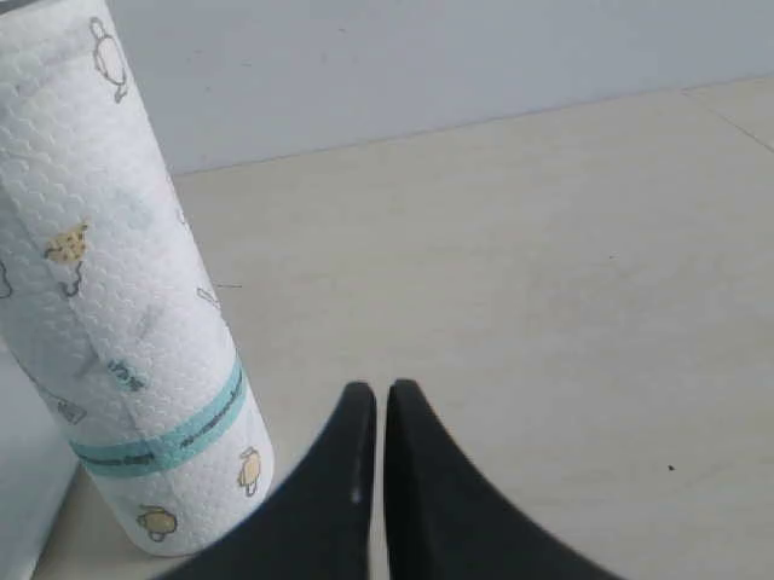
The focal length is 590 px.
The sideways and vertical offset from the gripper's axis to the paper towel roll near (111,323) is 10.0 centimetres to the left and 2.7 centimetres down.
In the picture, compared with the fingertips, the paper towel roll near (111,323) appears higher.
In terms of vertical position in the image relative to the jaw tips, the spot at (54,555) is further down.
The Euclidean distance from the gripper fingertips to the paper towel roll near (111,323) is 14.5 centimetres.
